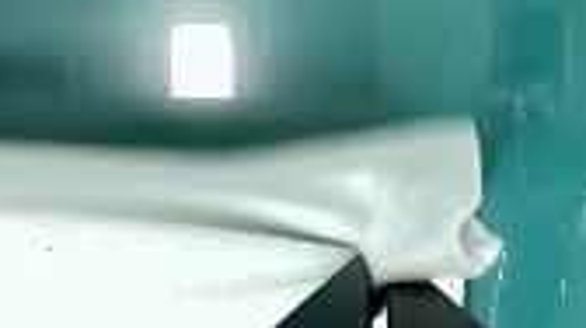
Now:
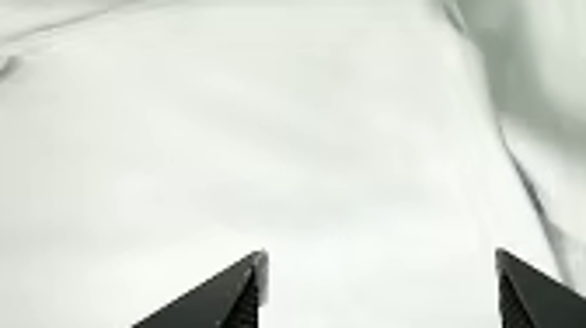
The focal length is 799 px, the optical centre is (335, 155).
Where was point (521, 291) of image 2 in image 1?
on the gripper
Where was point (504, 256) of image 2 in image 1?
on the gripper
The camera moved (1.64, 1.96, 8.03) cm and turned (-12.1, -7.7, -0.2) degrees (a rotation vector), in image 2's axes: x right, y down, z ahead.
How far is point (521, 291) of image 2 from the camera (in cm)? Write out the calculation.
Match in image 1: it moves with the camera, so can't triangulate
Depth by eye ≈ 14.2 cm
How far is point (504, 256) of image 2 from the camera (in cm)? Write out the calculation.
Match in image 1: it moves with the camera, so can't triangulate
Depth by eye ≈ 16.2 cm
